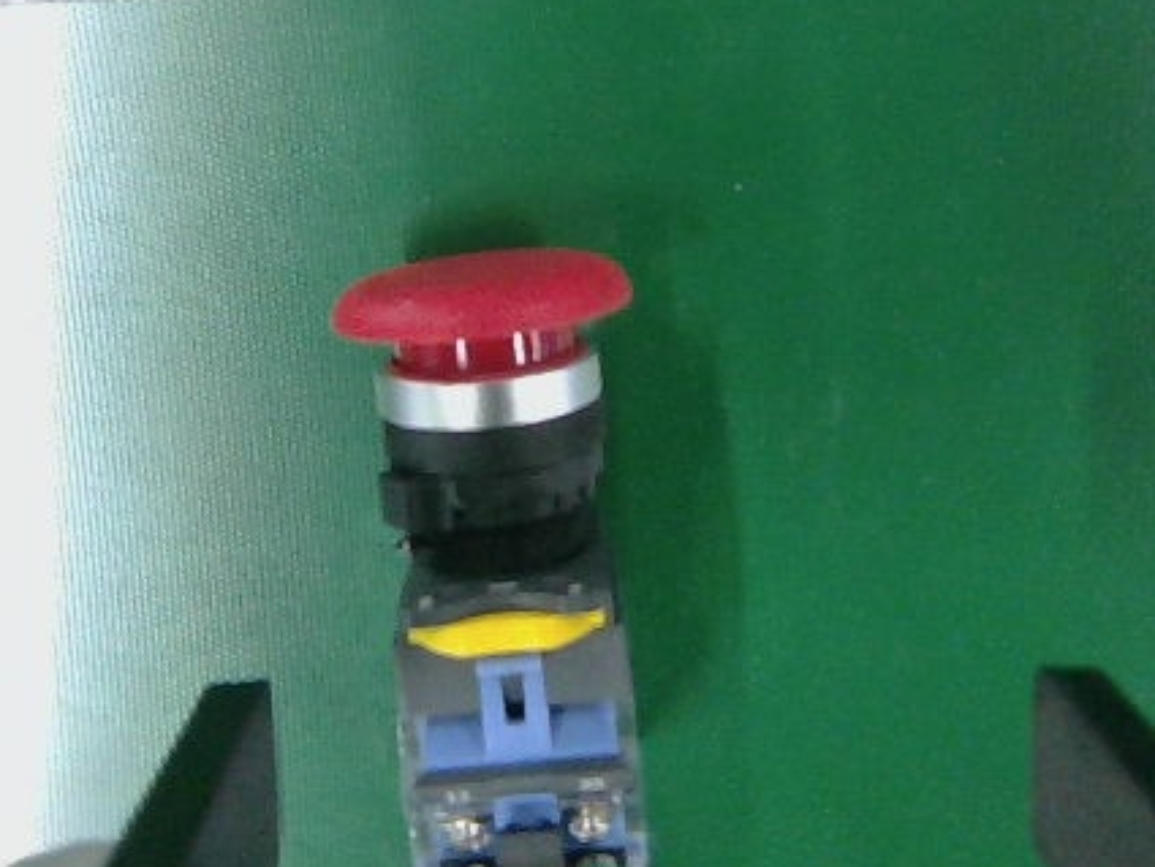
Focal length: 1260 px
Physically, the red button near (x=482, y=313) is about 3.9 cm in length.
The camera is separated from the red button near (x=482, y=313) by 16.4 cm.
